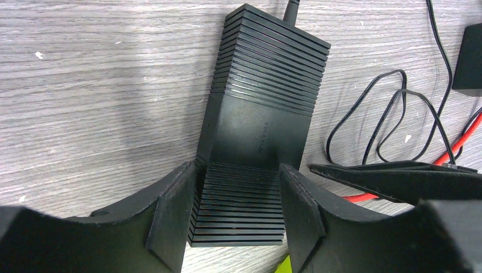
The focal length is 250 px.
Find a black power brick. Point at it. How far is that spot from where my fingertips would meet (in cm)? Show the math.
Where the fingertips would meet: pixel (236, 167), depth ≈ 14.9 cm
Black power brick: pixel (271, 56), depth ≈ 14.4 cm
Forward = object depth - fingertip depth = 14.4 - 14.9 = -0.5 cm
Right of the fingertips ≈ 2.1 cm
Down from the fingertips ≈ -6.6 cm
Straight-line distance = √(forward² + right² + down²) = √((-0.5)² + 2.1² + (-6.6)²) = 6.9 cm
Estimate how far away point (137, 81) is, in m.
0.138
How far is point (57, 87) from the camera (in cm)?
12.3
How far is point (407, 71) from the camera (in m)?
0.238
